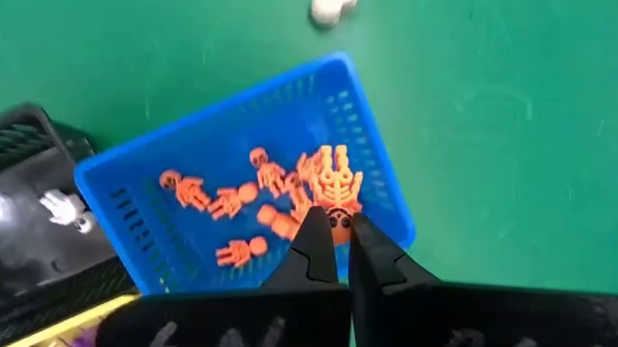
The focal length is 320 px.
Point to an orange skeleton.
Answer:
(334,191)

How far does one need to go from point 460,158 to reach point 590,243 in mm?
129

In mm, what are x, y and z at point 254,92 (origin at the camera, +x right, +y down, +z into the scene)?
(-27, -40, 158)

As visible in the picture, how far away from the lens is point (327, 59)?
0.159 m

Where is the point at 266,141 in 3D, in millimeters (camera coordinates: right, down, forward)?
(-29, -22, 216)

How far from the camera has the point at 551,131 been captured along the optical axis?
0.772 feet

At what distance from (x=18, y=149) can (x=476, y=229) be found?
0.305 metres

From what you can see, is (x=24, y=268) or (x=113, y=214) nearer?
(x=113, y=214)

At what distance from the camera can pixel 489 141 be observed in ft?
0.765

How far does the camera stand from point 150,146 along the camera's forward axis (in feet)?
0.549

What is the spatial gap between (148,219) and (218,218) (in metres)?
0.044

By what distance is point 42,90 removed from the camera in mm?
202

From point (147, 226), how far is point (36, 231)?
0.088 metres

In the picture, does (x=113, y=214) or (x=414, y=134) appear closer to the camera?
(x=113, y=214)

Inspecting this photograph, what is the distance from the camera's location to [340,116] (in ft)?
0.651

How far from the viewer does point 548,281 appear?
0.253m

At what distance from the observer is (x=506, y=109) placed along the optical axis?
0.231 m

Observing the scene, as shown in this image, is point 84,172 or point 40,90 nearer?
point 84,172
